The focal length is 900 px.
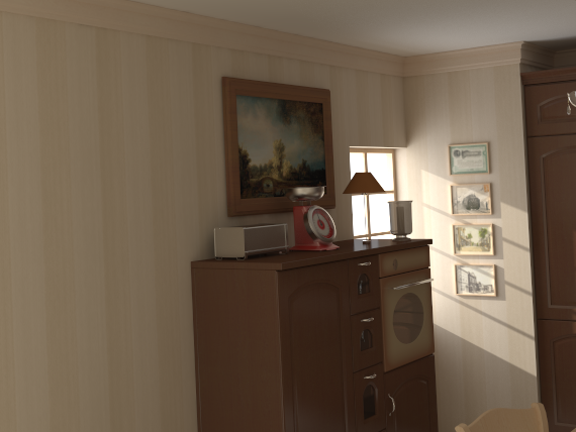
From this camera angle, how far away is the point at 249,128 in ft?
14.7

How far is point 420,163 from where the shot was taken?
5.96m

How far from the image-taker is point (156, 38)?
156 inches

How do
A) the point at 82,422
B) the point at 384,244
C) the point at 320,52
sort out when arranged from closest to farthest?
the point at 82,422
the point at 384,244
the point at 320,52

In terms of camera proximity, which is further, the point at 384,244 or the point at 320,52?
the point at 320,52

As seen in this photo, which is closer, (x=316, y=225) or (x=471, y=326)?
(x=316, y=225)

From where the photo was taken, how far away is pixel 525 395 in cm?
566

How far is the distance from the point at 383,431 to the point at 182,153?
175cm

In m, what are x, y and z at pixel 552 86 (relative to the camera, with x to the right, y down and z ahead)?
(1.59, -0.79, 5.49)

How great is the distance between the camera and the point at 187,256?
4.11 meters

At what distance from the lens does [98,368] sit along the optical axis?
3639 millimetres

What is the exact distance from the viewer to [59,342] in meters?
3.47

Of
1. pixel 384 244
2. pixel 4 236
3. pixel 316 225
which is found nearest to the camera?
pixel 4 236

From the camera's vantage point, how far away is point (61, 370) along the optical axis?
3.47m

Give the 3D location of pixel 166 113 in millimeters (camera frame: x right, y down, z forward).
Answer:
(-550, -463, 4006)

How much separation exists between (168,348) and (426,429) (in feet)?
5.75

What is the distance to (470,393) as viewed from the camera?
586 cm

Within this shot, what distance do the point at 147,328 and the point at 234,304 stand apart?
403 millimetres

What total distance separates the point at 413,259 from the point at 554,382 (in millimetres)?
1364

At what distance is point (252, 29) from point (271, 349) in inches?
64.9

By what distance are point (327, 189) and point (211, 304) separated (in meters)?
1.30

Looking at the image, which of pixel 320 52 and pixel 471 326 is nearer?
pixel 320 52

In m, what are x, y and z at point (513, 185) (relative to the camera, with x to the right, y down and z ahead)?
(1.39, -0.19, 5.63)
